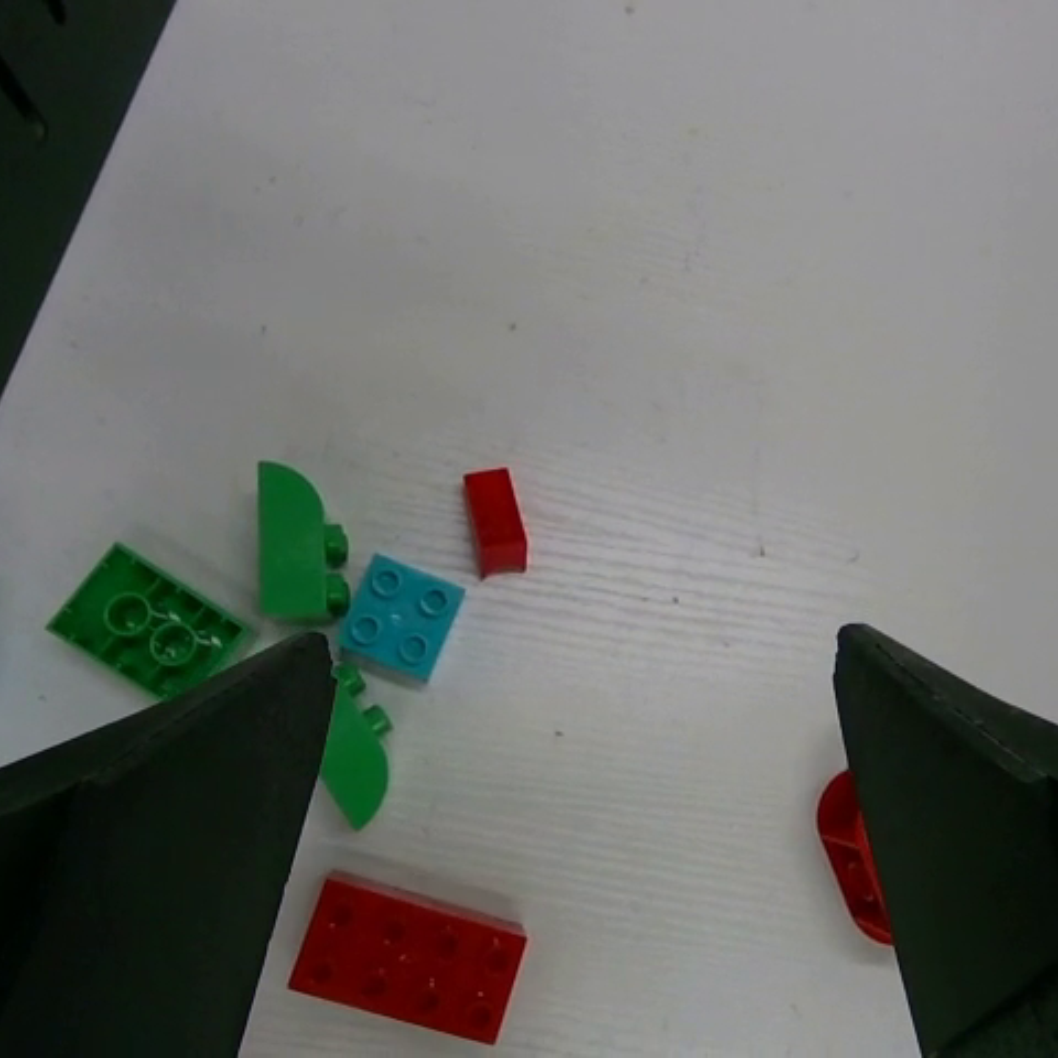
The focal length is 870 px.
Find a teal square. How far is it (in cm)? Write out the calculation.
Location: (402, 616)
Endpoints: (378, 667), (420, 572)
Span in pixels = √((420 - 378)² + (667 - 572)²) = 104 px
Actual span ≈ 3.2 cm
Depth = focal length × actual span / span in pixels = 870 × 3.2 / 104 = 26.8 cm
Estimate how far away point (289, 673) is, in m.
0.129
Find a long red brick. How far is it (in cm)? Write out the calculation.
Location: (406, 957)
Endpoints: (308, 929), (511, 987)
Span in pixels = √((511 - 308)² + (987 - 929)²) = 211 px
Actual span ≈ 6.2 cm
Depth = focal length × actual span / span in pixels = 870 × 6.2 / 211 = 25.6 cm
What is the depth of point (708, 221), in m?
0.348
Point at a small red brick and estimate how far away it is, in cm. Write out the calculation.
Location: (492, 521)
Endpoints: (487, 471), (505, 571)
Span in pixels = √((505 - 487)² + (571 - 471)²) = 102 px
Actual span ≈ 3.5 cm
Depth = focal length × actual span / span in pixels = 870 × 3.5 / 102 = 29.9 cm
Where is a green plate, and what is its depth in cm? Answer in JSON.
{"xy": [146, 618], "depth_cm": 26.3}
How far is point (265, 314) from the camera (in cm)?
30.5
